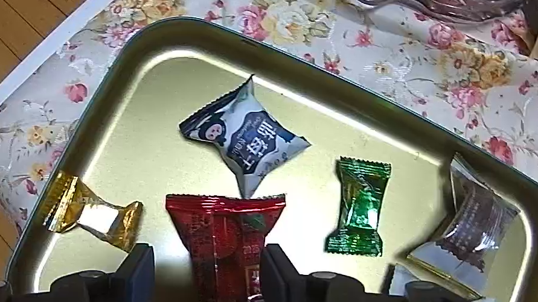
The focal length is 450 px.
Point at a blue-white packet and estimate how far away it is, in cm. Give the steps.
Pixel: (246, 135)
Endpoints: (212, 102), (273, 169)
Apparent size = √((273 - 212)² + (169 - 102)²) = 91 px
Actual size ≈ 5.1 cm
Depth = focal length × actual size / apparent size = 450 × 5.1 / 91 = 25.2 cm
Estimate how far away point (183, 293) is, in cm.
24.6
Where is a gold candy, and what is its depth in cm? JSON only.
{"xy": [92, 217], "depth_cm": 24.5}
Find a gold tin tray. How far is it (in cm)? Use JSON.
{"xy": [324, 85], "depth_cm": 26.2}
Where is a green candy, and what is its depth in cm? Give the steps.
Pixel: (360, 209)
Endpoints: (352, 254), (362, 159)
Apparent size = √((362 - 352)² + (254 - 159)²) = 96 px
Actual size ≈ 5.6 cm
Depth = focal length × actual size / apparent size = 450 × 5.6 / 96 = 26.2 cm
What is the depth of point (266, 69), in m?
0.271
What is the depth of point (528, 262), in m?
0.244
